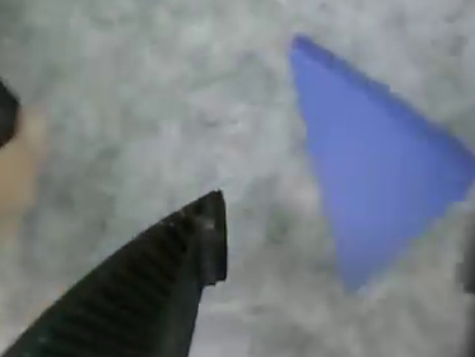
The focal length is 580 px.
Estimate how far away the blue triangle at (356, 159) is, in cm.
15.1
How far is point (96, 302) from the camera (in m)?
0.09
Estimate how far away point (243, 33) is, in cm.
13.4
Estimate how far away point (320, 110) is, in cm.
13.9
